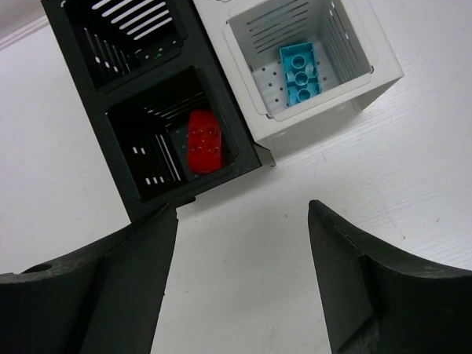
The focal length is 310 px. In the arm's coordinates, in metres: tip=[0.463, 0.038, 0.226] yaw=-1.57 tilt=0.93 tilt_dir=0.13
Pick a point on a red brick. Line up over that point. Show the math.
Red brick: at (206, 141)
Spot straight below the gripper: (278, 193)
Offset right in the picture ≈ -0.061 m
Offset up in the picture ≈ 0.050 m
Picture right, in the arm's axes = (cos(yaw), sin(yaw)) = (cos(-1.57), sin(-1.57)) = (0.001, -1.000)
Picture up, in the arm's axes = (-sin(yaw), cos(yaw)) = (1.000, 0.001)
Move = offset right * picture right + offset up * picture up = -0.061 * (0.001, -1.000) + 0.050 * (1.000, 0.001) = (0.050, 0.061) m
Target = tip + move = (0.463, 0.038) + (0.050, 0.061) = (0.513, 0.099) m
Length of the move = sqrt(0.050^2 + 0.061^2) = 0.079 m
Lined up to begin with (within 0.02 m)? 0.079 >= 0.02, so no
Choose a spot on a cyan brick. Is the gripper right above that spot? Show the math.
Cyan brick: at (302, 73)
Spot straight below the gripper: (278, 193)
Offset right in the picture ≈ 0.029 m
Offset up in the picture ≈ 0.114 m
Picture right, in the arm's axes = (cos(yaw), sin(yaw)) = (cos(-1.57), sin(-1.57)) = (0.001, -1.000)
Picture up, in the arm's axes = (-sin(yaw), cos(yaw)) = (1.000, 0.001)
Move = offset right * picture right + offset up * picture up = 0.029 * (0.001, -1.000) + 0.114 * (1.000, 0.001) = (0.114, -0.029) m
Target = tip + move = (0.463, 0.038) + (0.114, -0.029) = (0.577, 0.009) m
Length of the move = sqrt(0.114^2 + (-0.029)^2) = 0.118 m
Lined up (within 0.02 m)? 0.118 >= 0.02, so no
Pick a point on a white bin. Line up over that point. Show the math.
White bin: at (345, 48)
Spot straight below the gripper: (278, 193)
Offset right in the picture ≈ 0.062 m
Offset up in the picture ≈ 0.113 m
Picture right, in the arm's axes = (cos(yaw), sin(yaw)) = (cos(-1.57), sin(-1.57)) = (0.001, -1.000)
Picture up, in the arm's axes = (-sin(yaw), cos(yaw)) = (1.000, 0.001)
Move = offset right * picture right + offset up * picture up = 0.062 * (0.001, -1.000) + 0.113 * (1.000, 0.001) = (0.113, -0.062) m
Target = tip + move = (0.463, 0.038) + (0.113, -0.062) = (0.576, -0.024) m
Length of the move = sqrt(0.113^2 + (-0.062)^2) = 0.129 m
Lined up to begin with (within 0.02 m)? 0.129 >= 0.02, so no
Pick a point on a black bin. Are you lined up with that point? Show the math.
Black bin: at (79, 80)
Spot straight below the gripper: (278, 193)
Offset right in the picture ≈ -0.138 m
Offset up in the picture ≈ 0.090 m
Picture right, in the arm's axes = (cos(yaw), sin(yaw)) = (cos(-1.57), sin(-1.57)) = (0.001, -1.000)
Picture up, in the arm's axes = (-sin(yaw), cos(yaw)) = (1.000, 0.001)
Move = offset right * picture right + offset up * picture up = -0.138 * (0.001, -1.000) + 0.090 * (1.000, 0.001) = (0.090, 0.138) m
Target = tip + move = (0.463, 0.038) + (0.090, 0.138) = (0.553, 0.176) m
Length of the move = sqrt(0.090^2 + 0.138^2) = 0.165 m
Lined up (within 0.02 m)? 0.165 >= 0.02, so no
